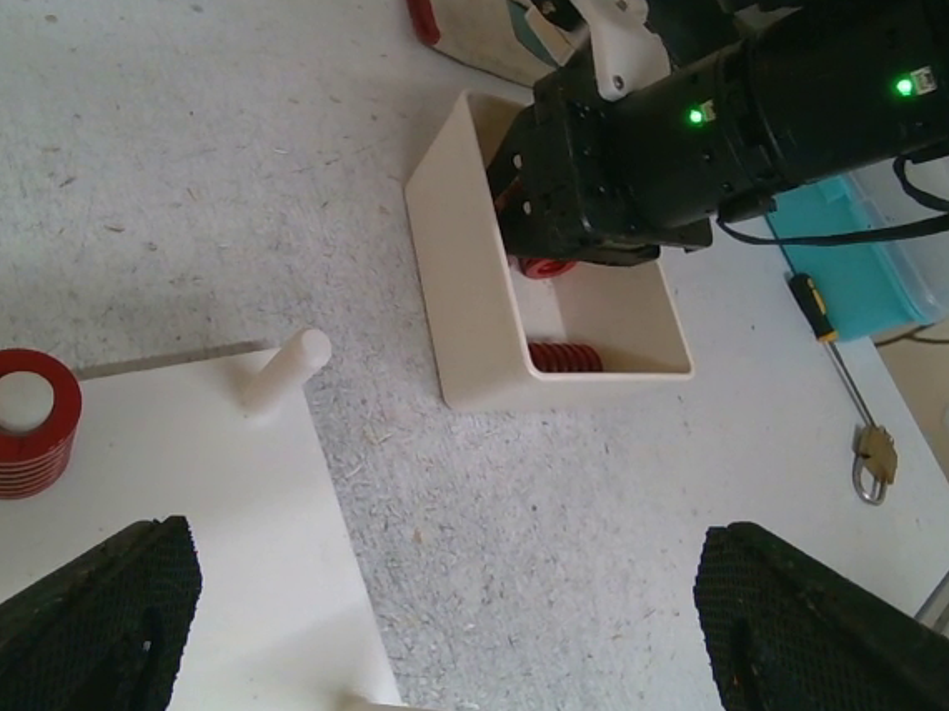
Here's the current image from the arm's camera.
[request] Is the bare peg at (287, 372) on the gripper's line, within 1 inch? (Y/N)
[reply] N
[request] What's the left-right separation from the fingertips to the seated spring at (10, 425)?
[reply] It comes to 10.9 centimeters left.
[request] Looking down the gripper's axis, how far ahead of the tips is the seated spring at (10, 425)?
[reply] 5.9 centimeters in the pointing direction.
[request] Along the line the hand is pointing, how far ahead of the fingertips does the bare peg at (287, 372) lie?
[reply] That'd be 11.3 centimeters.
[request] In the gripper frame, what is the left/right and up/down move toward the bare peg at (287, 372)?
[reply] Go 5.5 centimeters left and 3.1 centimeters down.
